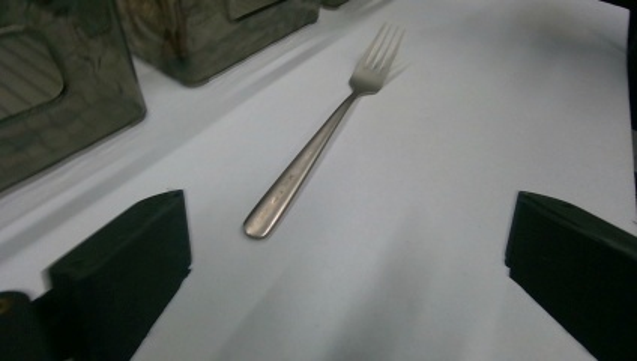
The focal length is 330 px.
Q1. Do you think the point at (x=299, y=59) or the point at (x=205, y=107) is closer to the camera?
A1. the point at (x=205, y=107)

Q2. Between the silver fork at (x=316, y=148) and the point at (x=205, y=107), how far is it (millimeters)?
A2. 75 millimeters

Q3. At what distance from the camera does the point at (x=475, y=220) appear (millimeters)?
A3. 172 millimeters

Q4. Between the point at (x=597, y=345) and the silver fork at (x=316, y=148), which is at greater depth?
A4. the silver fork at (x=316, y=148)

